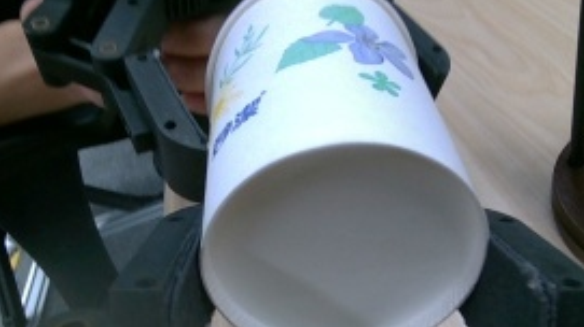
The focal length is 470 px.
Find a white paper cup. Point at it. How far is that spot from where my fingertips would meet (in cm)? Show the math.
Where the fingertips would meet: pixel (331, 237), depth ≈ 11.2 cm
White paper cup: pixel (348, 226), depth ≈ 7.4 cm
Ahead = object depth − fingertip depth = 7.4 − 11.2 = -3.8 cm
Right of the fingertips ≈ 0.0 cm
Down from the fingertips ≈ -0.4 cm
Straight-line distance = √(ahead² + right² + down²) = √((-3.8)² + 0.0² + (-0.4)²) = 3.8 cm
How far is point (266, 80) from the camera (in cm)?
8.0
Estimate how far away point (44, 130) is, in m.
0.347
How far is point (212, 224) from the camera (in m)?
0.071
